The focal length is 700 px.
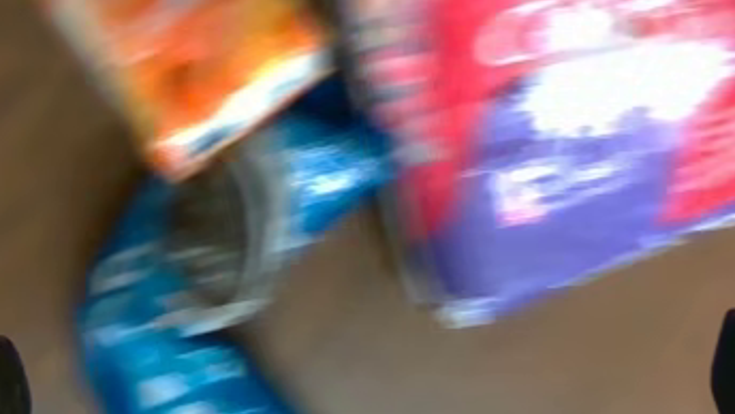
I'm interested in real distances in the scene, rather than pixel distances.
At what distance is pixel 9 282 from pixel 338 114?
0.113m

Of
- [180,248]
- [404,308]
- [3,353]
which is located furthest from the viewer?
[404,308]

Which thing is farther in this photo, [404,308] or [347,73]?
[404,308]

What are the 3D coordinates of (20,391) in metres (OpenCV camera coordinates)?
(-0.049, 0.026, 0.099)

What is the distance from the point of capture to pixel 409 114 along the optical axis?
189 mm

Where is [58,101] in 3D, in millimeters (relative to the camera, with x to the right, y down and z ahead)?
(-97, -33, 213)

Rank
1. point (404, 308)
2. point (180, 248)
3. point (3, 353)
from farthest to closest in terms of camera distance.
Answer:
1. point (404, 308)
2. point (180, 248)
3. point (3, 353)

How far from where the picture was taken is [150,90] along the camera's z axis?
0.589ft

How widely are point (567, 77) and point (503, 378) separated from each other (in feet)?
0.398

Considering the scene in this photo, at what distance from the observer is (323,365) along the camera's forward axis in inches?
9.57

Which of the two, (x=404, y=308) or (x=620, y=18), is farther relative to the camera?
(x=404, y=308)

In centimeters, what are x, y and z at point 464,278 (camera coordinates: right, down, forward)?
(2.6, 1.9, 19.2)

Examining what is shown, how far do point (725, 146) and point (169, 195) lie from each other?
163 mm

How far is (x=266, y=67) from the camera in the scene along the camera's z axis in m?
0.186

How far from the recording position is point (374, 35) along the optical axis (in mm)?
187

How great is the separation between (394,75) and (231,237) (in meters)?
0.063

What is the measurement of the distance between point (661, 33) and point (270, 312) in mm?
151

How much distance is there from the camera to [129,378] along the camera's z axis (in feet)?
0.620

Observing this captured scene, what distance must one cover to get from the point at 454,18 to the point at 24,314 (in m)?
0.157

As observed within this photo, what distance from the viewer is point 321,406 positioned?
24.3cm

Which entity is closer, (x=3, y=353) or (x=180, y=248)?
(x=3, y=353)

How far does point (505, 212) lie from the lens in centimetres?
19.1

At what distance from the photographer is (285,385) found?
239 millimetres
